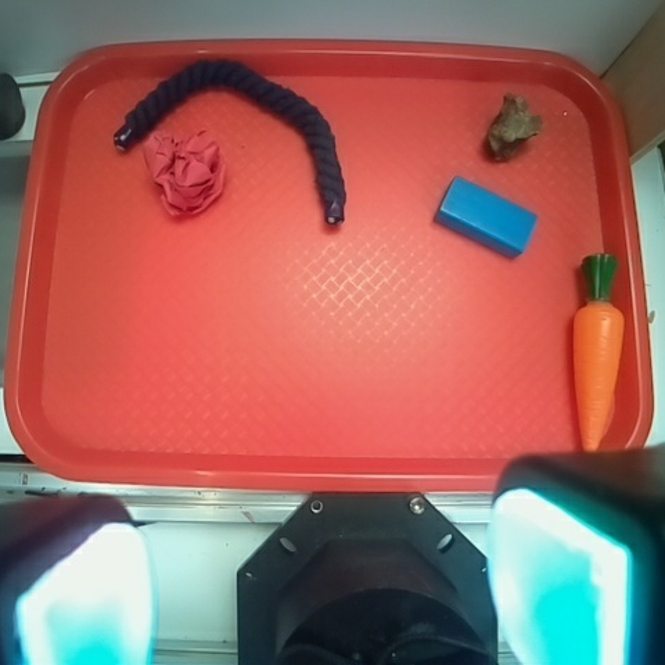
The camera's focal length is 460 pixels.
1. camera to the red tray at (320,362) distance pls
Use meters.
The depth of the red tray at (320,362) is 0.300 m.
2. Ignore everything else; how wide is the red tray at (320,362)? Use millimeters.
For the red tray at (320,362), the width is 416 mm.
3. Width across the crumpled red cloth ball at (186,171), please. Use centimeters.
A gripper closing on the crumpled red cloth ball at (186,171) needs an opening of about 4.7 cm.
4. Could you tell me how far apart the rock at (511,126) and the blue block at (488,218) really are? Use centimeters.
Between the rock at (511,126) and the blue block at (488,218), the distance is 6.2 cm.
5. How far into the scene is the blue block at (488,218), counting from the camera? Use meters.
From the lens, the blue block at (488,218) is about 0.299 m away.
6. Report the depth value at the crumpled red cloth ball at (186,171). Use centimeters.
Measured from the camera, the crumpled red cloth ball at (186,171) is 29.1 cm away.
